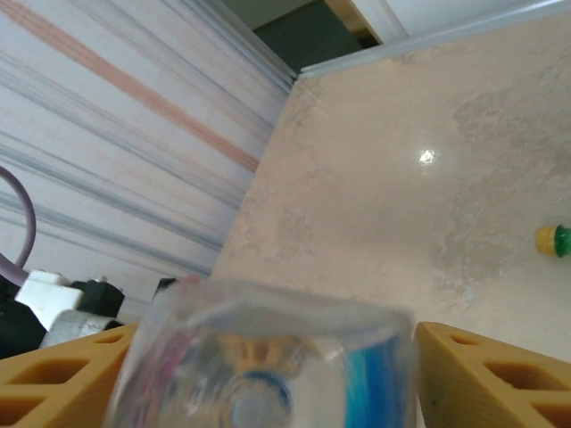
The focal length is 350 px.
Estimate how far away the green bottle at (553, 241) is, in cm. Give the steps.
Physical span: about 2.9 cm
Edges: (553, 226), (553, 255)
Apparent span = 255 - 226 = 29 px
Depth = focal length * physical span / apparent span = 350 * 2.9 / 29 = 35.0 cm
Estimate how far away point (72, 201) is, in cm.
66.9
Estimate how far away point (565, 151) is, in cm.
39.5
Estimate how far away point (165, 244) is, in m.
0.794
